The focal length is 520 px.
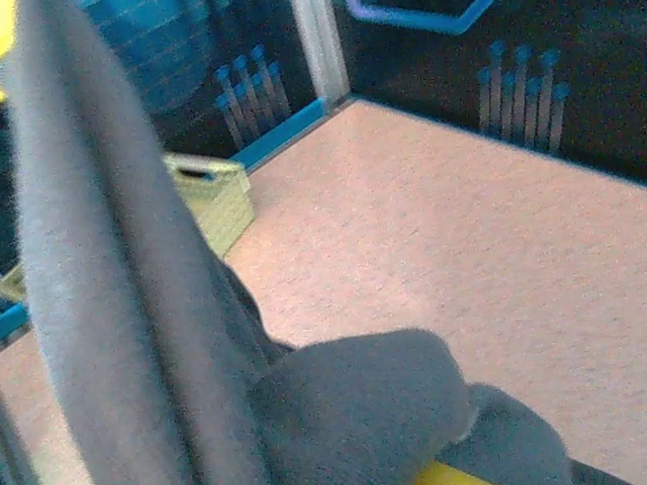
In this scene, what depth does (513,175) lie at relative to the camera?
2.218 feet

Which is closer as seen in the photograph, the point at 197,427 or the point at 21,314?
the point at 197,427

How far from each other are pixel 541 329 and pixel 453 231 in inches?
6.60

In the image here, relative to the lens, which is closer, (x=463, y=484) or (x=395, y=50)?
(x=463, y=484)

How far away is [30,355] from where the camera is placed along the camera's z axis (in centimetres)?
64.6

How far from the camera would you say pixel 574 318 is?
504 mm

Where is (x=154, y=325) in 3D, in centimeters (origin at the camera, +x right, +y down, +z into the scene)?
(-2.2, 1.1, 6.6)

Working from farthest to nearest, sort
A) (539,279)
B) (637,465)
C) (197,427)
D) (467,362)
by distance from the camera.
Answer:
(539,279) → (467,362) → (637,465) → (197,427)

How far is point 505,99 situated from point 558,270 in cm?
27.6

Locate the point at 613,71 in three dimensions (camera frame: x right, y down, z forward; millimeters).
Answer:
(323, -190, 581)

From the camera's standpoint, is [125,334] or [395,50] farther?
[395,50]

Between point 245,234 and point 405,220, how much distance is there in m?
0.222

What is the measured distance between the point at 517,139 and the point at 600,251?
0.784ft

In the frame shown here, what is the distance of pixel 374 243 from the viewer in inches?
25.40

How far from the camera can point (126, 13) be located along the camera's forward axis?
69.5 cm

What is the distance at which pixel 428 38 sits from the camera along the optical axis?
75.0cm

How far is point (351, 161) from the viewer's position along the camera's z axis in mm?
787

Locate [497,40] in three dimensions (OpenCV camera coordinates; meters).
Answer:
(0.222, -0.258, 0.667)

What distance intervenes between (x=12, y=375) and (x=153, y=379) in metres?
0.693

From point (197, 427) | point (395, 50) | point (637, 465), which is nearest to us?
point (197, 427)

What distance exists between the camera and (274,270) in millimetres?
653

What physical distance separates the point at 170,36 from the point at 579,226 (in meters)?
0.603

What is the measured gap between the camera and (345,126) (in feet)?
2.827
